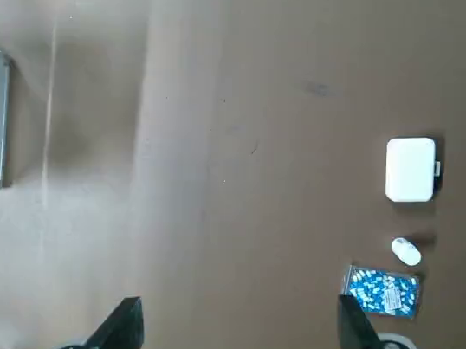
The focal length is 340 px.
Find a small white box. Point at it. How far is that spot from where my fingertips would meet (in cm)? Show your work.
Where the fingertips would meet: at (242, 299), depth ~ 15.6 cm
Small white box: at (410, 156), depth ~ 55.8 cm
Ahead = object depth - fingertip depth = 55.8 - 15.6 = 40.2 cm
Right of the fingertips ~ 25.9 cm
Down from the fingertips ~ -9.7 cm
Straight-line distance = sqrt(ahead**2 + right**2 + down**2) = sqrt(40.2**2 + 25.9**2 + (-9.7)**2) = 48.8 cm
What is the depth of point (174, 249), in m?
0.629
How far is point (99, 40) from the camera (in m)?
0.576
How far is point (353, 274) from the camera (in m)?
0.619
